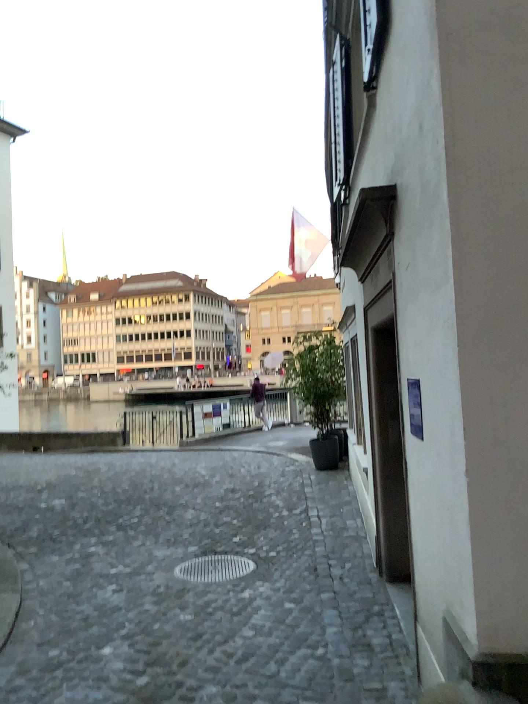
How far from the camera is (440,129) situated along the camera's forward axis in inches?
79.5

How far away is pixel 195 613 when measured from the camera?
13.3ft

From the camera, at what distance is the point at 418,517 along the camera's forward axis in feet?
8.30

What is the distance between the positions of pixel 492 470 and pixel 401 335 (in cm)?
114

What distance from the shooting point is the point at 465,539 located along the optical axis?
2141 mm

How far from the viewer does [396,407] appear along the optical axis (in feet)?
14.3

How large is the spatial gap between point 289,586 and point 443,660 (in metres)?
2.41

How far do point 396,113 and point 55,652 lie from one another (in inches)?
142

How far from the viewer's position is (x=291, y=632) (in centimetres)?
374

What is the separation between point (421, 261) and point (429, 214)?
23cm

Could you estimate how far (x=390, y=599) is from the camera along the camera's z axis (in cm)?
423

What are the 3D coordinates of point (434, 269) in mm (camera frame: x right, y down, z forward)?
(650, -283, 2215)

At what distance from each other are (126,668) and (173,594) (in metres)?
0.99

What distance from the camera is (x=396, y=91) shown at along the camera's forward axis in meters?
2.83

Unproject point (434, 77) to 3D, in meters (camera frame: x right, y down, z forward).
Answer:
(0.60, -0.93, 2.05)

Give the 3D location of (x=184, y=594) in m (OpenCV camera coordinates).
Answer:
(-0.58, 1.85, 4.34)

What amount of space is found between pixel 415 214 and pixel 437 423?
90 cm

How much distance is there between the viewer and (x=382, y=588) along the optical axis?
4441mm
